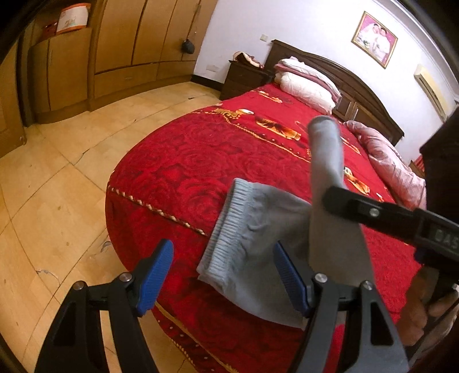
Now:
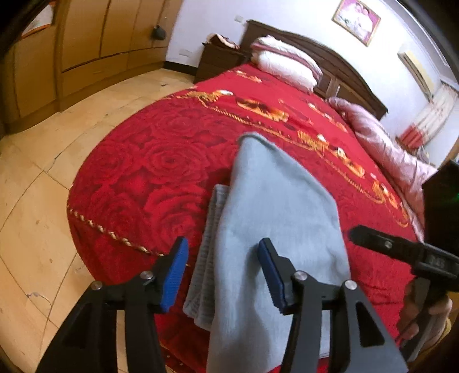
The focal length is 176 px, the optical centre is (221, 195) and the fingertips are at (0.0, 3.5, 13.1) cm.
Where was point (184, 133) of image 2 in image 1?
[209, 142]
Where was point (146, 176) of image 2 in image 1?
[180, 169]
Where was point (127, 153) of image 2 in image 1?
[165, 152]
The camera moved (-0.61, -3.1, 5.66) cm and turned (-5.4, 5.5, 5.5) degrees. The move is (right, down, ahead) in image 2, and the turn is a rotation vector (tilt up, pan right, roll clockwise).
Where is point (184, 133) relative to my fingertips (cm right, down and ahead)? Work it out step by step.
Match in image 1: (209, 142)
Lens distortion: small
With the camera's turn undone = (209, 142) rotated by (5.4, -5.5, -5.5) degrees = (185, 125)
Parallax in y = 125 - 133 = -8 px, too small to triangulate
Depth ≈ 23.5 cm
Right of the camera ≈ -5.4 cm
Down from the camera ≈ -8.9 cm
From the fingertips = (right, down, depth) - fingertips = (-5.4, -8.9, 23.5) - (0.0, 3.5, 13.1) = (-5.4, -12.4, 10.4) cm
Would closing now pinch that exact spot? no
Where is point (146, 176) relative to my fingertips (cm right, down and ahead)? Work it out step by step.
Match in image 1: (180, 169)
Lens distortion: small
With the camera's turn undone = (180, 169) rotated by (5.4, -5.5, -5.5) degrees = (158, 156)
Parallax in y = 156 - 176 = -20 px
Pixels from centre = 156 - 195 = -39 px
Depth = (focal length * move down - pixels from centre * move ahead) / parallax = (176 * (-3.1) - (-39) * 5.66) / (-20) = (-545.6 - (-220.74)) / (-20) = -324.86 / (-20) = 16.2 cm
Right of the camera ≈ -7.5 cm
Down from the camera ≈ -1.9 cm
From the fingertips = (right, down, depth) - fingertips = (-7.5, -1.9, 16.2) - (0.0, 3.5, 13.1) = (-7.5, -5.4, 3.1) cm
Would closing now pinch that exact spot? no
